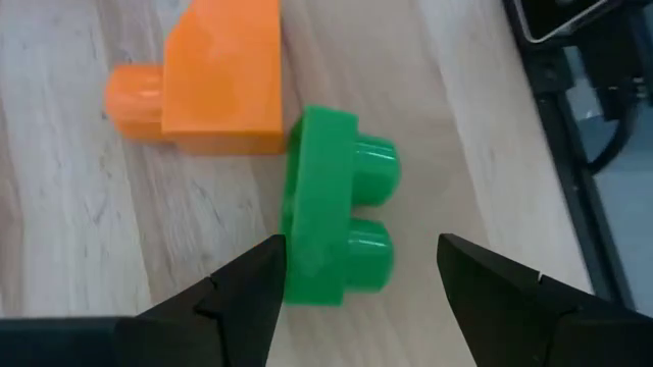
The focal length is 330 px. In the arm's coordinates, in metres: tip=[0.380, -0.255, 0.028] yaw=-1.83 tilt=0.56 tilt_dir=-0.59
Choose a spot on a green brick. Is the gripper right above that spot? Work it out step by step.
Green brick: pixel (332, 220)
Where the gripper would land: (359, 244)
Gap right in the picture ≈ -0.010 m
Gap up in the picture ≈ 0.008 m
Picture right, in the arm's axes = (cos(yaw), sin(yaw)) = (cos(-1.83), sin(-1.83)) = (-0.256, -0.967)
Picture up, in the arm's axes = (-sin(yaw), cos(yaw)) = (0.967, -0.256)
Move = gap right × picture right + gap up × picture up = -0.010 × (-0.256, -0.967) + 0.008 × (0.967, -0.256) = (0.010, 0.008) m
New position = tip + move = (0.380, -0.255) + (0.010, 0.008) = (0.390, -0.247) m
Distance to move = √(0.010² + 0.008²) = 0.013 m
Lined up (within 0.02 m)? 0.013 < 0.02, so yes
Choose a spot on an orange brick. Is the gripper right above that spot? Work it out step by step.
Orange brick: pixel (220, 75)
Where the gripper would land: (359, 244)
Gap right in the picture ≈ -0.047 m
Gap up in the picture ≈ 0.053 m
Picture right, in the arm's axes = (cos(yaw), sin(yaw)) = (cos(-1.83), sin(-1.83)) = (-0.256, -0.967)
Picture up, in the arm's axes = (-sin(yaw), cos(yaw)) = (0.967, -0.256)
Move = gap right × picture right + gap up × picture up = -0.047 × (-0.256, -0.967) + 0.053 × (0.967, -0.256) = (0.063, 0.032) m
New position = tip + move = (0.380, -0.255) + (0.063, 0.032) = (0.443, -0.223) m
Distance to move = √(0.063² + 0.032²) = 0.071 m
Lined up (within 0.02 m)? 0.071 ≥ 0.02, so no
